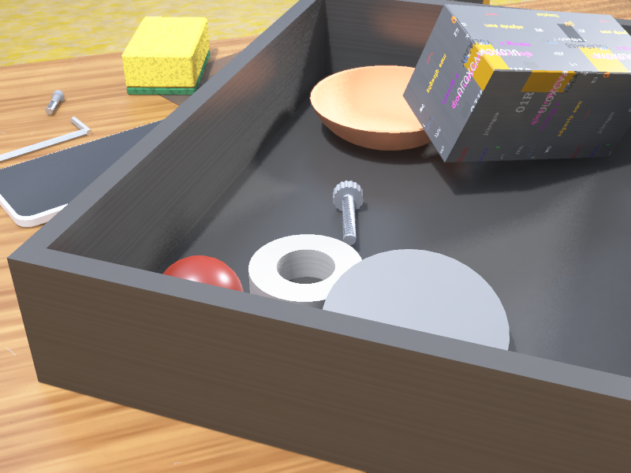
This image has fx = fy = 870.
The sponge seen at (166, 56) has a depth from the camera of 27.1 inches.
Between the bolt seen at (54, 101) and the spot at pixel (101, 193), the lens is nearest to the spot at pixel (101, 193).
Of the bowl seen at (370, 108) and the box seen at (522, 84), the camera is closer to the box.
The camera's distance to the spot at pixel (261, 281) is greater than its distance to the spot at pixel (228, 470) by 3.0 inches.
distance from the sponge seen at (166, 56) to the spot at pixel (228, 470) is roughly 15.7 inches
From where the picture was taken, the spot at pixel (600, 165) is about 23.5 inches away.
